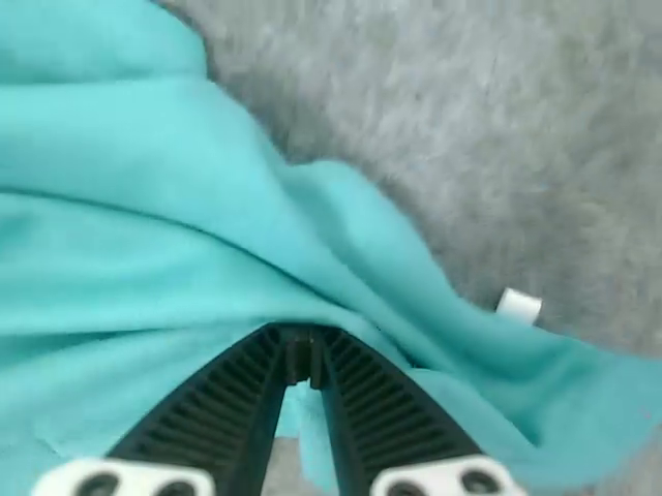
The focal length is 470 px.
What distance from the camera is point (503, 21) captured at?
132 mm

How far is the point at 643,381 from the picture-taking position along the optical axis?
0.442 feet

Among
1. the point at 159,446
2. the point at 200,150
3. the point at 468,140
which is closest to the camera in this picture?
the point at 159,446

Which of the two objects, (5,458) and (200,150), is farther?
(5,458)

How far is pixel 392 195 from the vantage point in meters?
0.142

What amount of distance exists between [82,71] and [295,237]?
0.067m

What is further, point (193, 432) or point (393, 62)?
point (393, 62)

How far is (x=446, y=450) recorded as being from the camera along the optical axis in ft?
0.267

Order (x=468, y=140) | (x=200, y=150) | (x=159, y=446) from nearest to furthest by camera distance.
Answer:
(x=159, y=446)
(x=200, y=150)
(x=468, y=140)

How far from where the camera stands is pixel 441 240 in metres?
0.147

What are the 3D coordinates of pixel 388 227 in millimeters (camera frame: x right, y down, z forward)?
(13, -6, 127)

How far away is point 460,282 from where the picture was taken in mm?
151

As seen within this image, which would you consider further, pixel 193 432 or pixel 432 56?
pixel 432 56

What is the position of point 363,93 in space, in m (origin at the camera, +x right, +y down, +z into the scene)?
(0.006, -0.044, 0.134)

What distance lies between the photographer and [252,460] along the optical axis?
8.8cm

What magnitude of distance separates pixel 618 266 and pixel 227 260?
12.5 cm

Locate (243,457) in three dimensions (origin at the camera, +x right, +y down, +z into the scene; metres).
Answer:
(-0.017, 0.036, 0.082)

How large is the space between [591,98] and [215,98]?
108mm

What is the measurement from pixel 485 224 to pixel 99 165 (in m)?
0.110

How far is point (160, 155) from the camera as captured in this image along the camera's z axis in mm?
112

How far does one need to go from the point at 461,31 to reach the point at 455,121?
0.080 feet

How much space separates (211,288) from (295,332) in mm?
26

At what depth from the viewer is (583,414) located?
135mm
